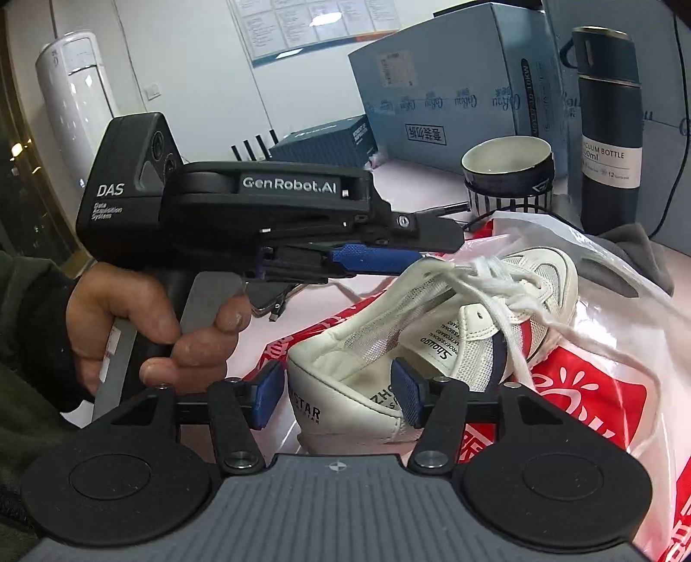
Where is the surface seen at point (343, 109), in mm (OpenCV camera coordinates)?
(66, -1244, 2008)

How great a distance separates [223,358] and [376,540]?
0.128 m

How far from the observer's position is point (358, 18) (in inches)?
67.61

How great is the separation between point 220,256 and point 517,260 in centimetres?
19.7

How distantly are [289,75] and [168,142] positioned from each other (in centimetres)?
207.8

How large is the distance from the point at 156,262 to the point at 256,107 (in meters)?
2.026

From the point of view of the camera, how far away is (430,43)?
0.393 metres

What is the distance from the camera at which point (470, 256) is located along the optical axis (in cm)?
28.1

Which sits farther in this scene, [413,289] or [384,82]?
[384,82]

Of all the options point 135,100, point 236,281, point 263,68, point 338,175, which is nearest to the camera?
point 338,175

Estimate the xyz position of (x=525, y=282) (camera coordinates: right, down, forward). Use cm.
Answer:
(12.0, -0.4, 17.8)

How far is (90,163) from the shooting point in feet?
3.624

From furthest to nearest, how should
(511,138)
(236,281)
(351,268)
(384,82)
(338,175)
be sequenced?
(384,82)
(511,138)
(351,268)
(236,281)
(338,175)

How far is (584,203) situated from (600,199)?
27mm

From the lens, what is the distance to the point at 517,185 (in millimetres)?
284

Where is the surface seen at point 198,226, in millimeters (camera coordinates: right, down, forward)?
(-54, -25, 120)

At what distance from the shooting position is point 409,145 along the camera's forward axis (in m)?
0.633

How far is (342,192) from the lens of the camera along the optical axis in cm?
12.0

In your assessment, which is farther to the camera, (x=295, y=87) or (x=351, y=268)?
(x=295, y=87)

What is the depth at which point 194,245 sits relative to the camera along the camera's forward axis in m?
0.134

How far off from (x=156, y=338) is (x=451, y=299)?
0.150 meters

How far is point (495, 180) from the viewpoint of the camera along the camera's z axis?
29.4 cm

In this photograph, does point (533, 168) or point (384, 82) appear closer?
point (533, 168)
